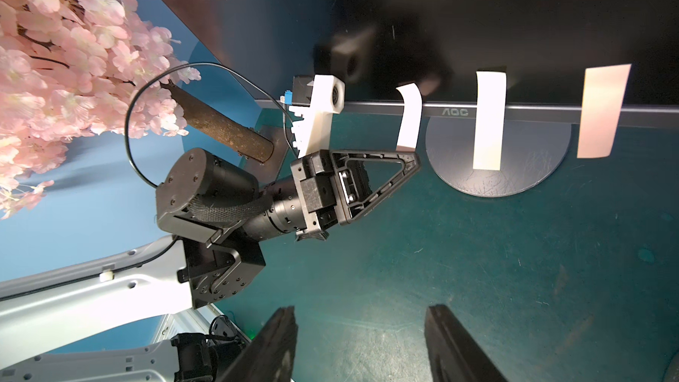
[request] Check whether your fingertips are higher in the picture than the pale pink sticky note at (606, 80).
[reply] No.
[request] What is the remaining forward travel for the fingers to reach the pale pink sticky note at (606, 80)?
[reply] That'd be 4.2 inches.
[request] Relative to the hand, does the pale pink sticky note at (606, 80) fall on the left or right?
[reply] Right, as far as I can tell.
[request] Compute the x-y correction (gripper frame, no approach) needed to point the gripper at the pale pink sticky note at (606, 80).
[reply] The gripper should go 6.1 inches right and 2.7 inches up.
